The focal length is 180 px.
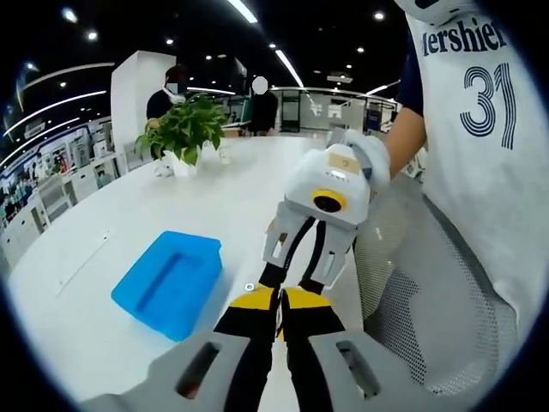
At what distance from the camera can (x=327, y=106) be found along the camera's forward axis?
17.468 ft

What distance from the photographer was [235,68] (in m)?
1.332

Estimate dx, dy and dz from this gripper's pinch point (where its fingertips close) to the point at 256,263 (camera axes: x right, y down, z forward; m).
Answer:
(-0.039, 0.037, 0.182)

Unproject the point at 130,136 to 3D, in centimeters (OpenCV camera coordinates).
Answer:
(-223.5, -106.8, 192.5)

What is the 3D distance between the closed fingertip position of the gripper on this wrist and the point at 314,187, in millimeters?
78

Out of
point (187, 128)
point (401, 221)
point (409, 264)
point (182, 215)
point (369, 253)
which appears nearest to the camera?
point (409, 264)

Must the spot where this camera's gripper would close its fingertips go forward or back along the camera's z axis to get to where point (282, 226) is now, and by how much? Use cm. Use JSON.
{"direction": "forward", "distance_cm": 6.3}

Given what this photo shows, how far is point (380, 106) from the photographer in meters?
4.636

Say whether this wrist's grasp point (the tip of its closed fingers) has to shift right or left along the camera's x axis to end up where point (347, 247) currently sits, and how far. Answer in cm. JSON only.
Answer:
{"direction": "right", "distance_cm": 6.6}

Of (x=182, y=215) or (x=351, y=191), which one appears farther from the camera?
(x=182, y=215)

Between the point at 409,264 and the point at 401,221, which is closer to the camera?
the point at 409,264

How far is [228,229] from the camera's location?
15.00 inches

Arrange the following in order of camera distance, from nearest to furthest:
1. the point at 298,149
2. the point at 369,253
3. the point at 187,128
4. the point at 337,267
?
the point at 337,267, the point at 369,253, the point at 187,128, the point at 298,149

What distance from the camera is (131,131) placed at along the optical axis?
1914mm

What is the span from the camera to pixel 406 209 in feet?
0.865

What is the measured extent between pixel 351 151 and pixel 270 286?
0.139 meters

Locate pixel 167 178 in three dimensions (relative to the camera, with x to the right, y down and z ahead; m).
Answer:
(-0.483, -0.123, 0.685)

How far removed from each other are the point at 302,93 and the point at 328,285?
6.579m

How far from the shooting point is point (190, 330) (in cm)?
17.3

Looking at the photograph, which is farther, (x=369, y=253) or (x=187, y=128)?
(x=187, y=128)

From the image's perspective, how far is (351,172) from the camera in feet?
0.402

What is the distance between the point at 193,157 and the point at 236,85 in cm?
140.7

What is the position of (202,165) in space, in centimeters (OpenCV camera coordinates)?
(-37.4, -20.9, 83.8)

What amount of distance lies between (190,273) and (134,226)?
0.881ft

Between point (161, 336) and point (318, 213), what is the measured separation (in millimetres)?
255

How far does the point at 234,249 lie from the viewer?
326mm

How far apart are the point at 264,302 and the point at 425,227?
0.268m
